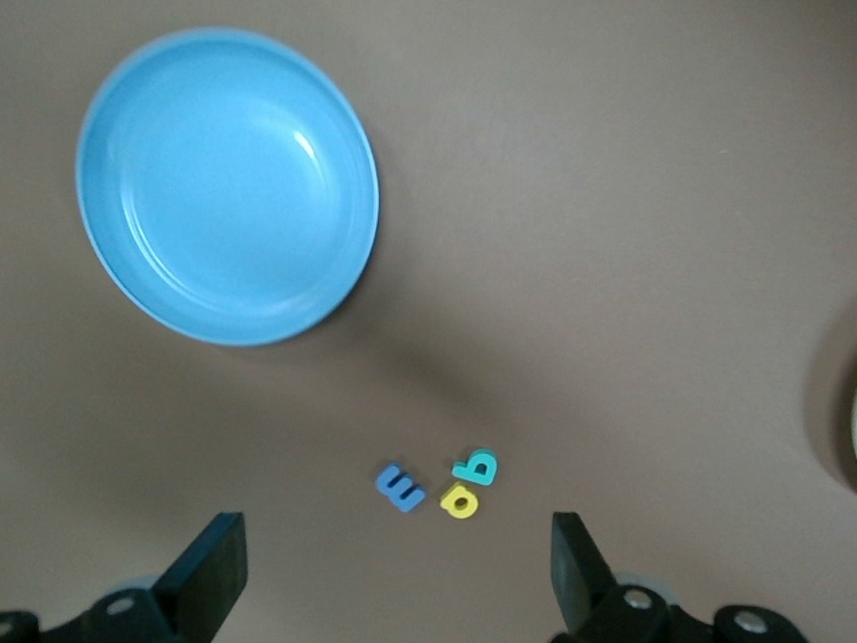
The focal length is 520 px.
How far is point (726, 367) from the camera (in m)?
0.377
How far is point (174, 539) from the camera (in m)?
0.419
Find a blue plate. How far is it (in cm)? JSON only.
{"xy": [225, 185], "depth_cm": 35.3}
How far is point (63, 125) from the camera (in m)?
0.354
